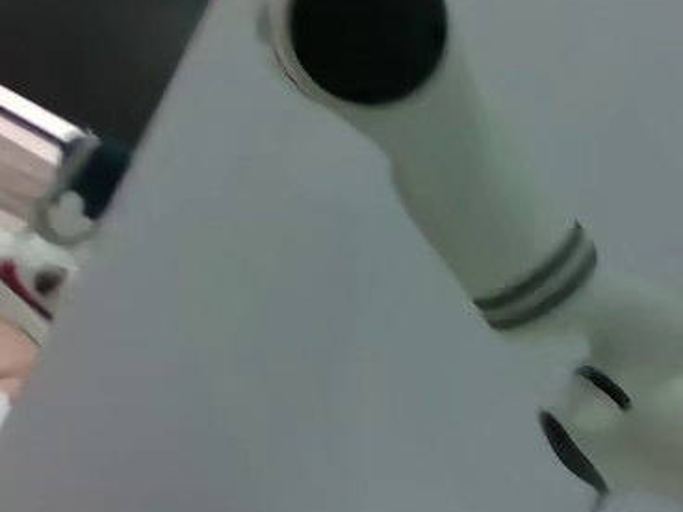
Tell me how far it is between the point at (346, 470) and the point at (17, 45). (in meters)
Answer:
3.474
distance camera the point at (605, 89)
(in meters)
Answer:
0.671
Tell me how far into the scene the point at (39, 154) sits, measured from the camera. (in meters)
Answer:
3.701
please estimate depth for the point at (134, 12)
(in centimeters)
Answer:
382.3
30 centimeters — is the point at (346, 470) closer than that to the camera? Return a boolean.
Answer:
false
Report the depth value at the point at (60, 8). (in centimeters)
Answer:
386.3
